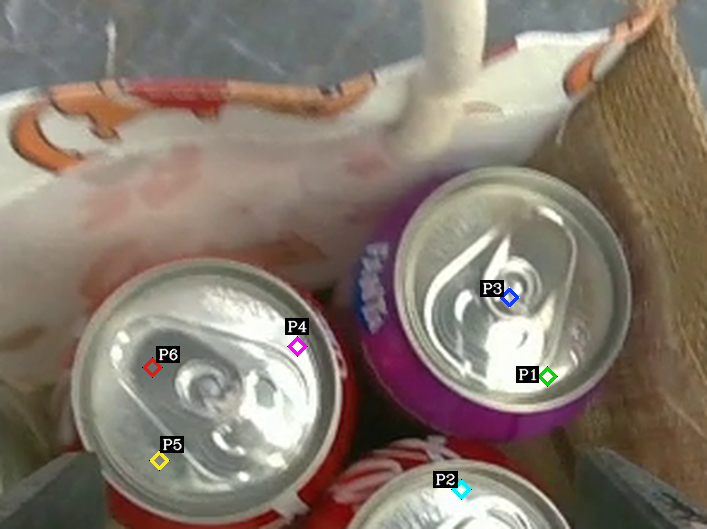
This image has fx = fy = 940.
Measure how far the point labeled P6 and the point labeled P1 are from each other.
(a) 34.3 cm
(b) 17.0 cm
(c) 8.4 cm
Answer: (c)
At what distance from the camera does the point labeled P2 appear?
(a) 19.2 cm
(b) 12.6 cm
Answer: (a)
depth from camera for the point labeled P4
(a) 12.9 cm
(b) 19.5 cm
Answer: (b)
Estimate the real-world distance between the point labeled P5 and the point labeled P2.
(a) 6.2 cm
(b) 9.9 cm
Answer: (a)
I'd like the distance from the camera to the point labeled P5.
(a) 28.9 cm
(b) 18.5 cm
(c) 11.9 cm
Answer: (b)
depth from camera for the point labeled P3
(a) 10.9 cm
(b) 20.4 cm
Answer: (b)
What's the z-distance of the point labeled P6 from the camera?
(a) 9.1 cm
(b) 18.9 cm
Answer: (b)
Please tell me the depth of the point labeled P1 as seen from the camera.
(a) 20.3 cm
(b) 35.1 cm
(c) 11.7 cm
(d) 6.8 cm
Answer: (a)
